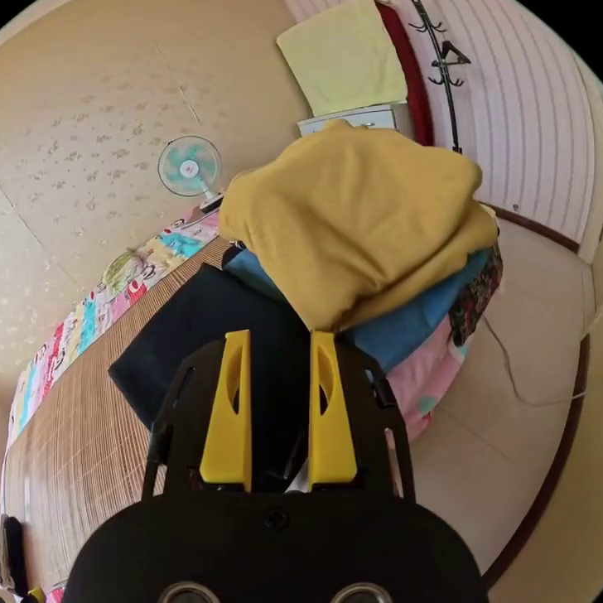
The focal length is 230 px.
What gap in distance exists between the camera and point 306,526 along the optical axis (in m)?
0.036

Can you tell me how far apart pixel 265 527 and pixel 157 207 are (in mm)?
1905

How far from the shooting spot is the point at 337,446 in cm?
6.1

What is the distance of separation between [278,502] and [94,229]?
1965 mm

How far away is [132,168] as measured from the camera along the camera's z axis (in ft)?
4.049

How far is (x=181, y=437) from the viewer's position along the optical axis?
0.190 feet

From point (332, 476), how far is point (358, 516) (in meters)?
0.016

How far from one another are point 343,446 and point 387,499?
0.022 meters

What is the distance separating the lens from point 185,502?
37mm

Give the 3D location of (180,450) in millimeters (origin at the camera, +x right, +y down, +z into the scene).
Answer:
(-36, 44, 54)

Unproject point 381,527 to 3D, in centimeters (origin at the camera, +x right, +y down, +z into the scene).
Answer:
(2.1, 5.0, 3.6)

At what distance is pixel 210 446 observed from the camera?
57 mm

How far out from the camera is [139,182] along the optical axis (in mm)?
1304

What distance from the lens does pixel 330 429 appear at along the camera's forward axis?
67mm

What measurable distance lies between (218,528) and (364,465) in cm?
4.4

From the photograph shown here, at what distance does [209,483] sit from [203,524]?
0.017 meters

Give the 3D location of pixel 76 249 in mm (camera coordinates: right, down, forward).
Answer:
(-1598, -462, 1173)

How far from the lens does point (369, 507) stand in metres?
0.040
